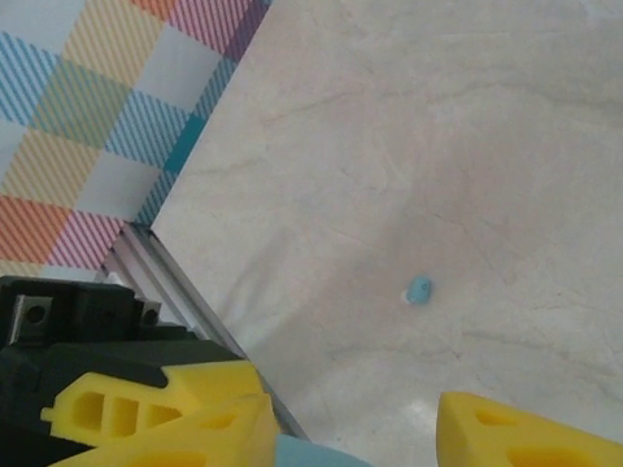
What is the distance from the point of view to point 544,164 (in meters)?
0.366

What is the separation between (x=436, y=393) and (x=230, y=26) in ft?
1.679

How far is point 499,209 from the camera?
1.255 ft

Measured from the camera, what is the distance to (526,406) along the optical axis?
34.6 cm

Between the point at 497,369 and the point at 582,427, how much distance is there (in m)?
0.065

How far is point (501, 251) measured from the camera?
0.376 meters

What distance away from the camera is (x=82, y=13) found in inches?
21.65

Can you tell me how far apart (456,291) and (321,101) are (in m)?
0.246

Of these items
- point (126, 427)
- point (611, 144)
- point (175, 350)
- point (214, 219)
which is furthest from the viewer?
point (214, 219)

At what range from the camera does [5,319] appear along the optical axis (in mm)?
171

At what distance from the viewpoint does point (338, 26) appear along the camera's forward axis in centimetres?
52.9

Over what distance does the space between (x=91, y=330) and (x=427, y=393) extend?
284mm

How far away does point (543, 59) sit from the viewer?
381 mm

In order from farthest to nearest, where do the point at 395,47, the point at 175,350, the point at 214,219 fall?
the point at 214,219 > the point at 395,47 > the point at 175,350

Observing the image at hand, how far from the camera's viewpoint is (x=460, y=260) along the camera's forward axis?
39.6 centimetres

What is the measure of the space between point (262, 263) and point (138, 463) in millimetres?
465

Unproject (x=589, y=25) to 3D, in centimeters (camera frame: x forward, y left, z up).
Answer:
(36.2, -20.7, 15.5)

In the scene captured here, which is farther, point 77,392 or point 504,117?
point 504,117

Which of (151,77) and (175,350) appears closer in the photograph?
(175,350)

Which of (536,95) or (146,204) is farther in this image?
(146,204)

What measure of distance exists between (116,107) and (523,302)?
1.681 ft

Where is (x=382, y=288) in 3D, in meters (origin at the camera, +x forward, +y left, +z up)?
(0.437, -0.061, -0.047)

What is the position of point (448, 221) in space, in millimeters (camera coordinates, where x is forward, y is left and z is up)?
(409, -112, 10)
